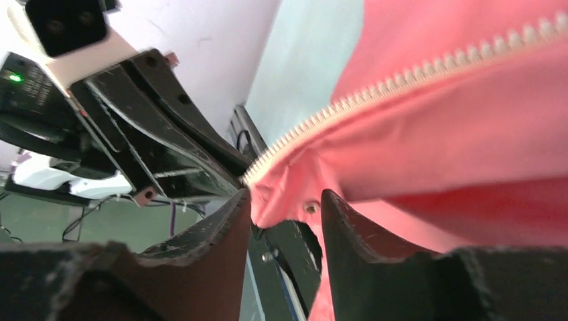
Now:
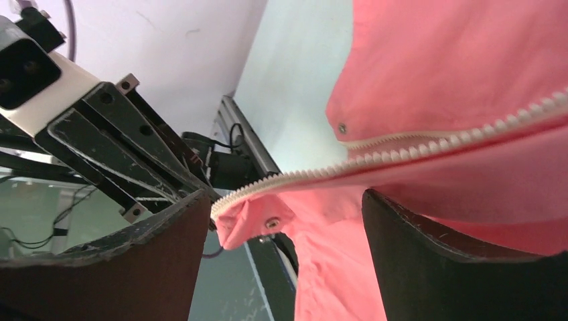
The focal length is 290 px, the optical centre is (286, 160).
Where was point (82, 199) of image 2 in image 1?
[92, 210]
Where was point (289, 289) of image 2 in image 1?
[291, 318]
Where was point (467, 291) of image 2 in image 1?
on the gripper
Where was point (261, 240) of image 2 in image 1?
[263, 257]
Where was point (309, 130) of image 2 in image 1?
hidden
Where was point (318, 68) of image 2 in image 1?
[327, 62]
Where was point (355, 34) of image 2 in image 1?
[366, 14]
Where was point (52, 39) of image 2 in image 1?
moved
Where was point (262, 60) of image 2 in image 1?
[272, 63]
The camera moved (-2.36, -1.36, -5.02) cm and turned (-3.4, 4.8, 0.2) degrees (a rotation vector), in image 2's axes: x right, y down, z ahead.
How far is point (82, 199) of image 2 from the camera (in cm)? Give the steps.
Match in image 1: (92, 210)
Lens distortion: small
Without the rotation = (92, 210) rotated by (3.4, -4.8, -0.2) degrees = (57, 196)
Parallax in x = 57 - 82 = -25 px
Pixels from centre = 57 - 286 = -229 px
Depth = (focal length × move right - pixels from centre × move ahead) / parallax = (290 × (-2.36) - (-229) × (-5.02)) / (-25) = (-684.4 - 1149.58) / (-25) = -1833.98 / (-25) = 73.4 cm
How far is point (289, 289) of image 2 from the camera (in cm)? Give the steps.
Match in image 1: (291, 318)
Lens distortion: small
Without the rotation = (291, 318) rotated by (3.4, -4.8, -0.2) degrees = (267, 297)
Parallax in x = 267 - 289 = -22 px
Pixels from centre = 267 - 286 = -19 px
Depth = (focal length × move right - pixels from centre × move ahead) / parallax = (290 × (-2.36) - (-19) × (-5.02)) / (-22) = (-684.4 - 95.38) / (-22) = -779.78 / (-22) = 35.4 cm
